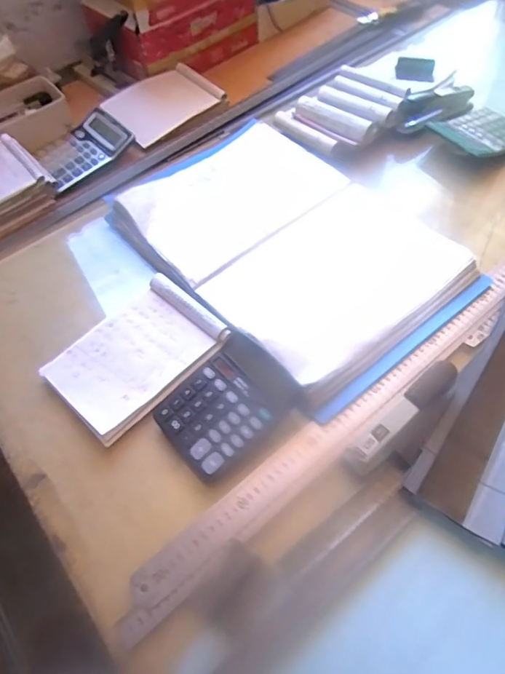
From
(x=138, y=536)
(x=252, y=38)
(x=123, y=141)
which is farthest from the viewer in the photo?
(x=252, y=38)

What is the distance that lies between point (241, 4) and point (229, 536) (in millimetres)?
1048

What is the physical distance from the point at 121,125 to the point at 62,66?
338 millimetres

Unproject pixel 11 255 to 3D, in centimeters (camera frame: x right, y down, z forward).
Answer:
(-38.0, -12.8, 78.9)

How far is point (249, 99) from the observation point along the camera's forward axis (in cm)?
98.6

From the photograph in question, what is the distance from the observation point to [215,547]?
0.508 metres

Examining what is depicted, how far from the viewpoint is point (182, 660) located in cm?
46.0

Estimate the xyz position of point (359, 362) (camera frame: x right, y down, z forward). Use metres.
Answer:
(0.126, 0.031, 0.594)

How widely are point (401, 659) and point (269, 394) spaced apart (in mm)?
279

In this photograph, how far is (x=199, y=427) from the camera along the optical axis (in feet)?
1.848

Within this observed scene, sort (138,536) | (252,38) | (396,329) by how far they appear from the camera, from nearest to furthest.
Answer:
1. (138,536)
2. (396,329)
3. (252,38)

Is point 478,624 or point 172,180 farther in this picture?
point 172,180

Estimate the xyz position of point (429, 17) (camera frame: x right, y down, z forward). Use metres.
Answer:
(0.406, -0.732, 1.147)

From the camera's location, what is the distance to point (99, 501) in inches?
21.76

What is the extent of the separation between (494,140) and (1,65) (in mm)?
884

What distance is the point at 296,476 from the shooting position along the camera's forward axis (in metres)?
0.540

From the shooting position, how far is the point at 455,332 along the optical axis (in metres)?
0.623

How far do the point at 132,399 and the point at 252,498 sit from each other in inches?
7.34

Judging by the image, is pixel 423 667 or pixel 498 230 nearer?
pixel 423 667

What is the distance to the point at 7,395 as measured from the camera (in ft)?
2.079

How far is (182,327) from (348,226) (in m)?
0.280

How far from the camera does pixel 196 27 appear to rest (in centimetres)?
100.5

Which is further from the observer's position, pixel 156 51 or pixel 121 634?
pixel 156 51
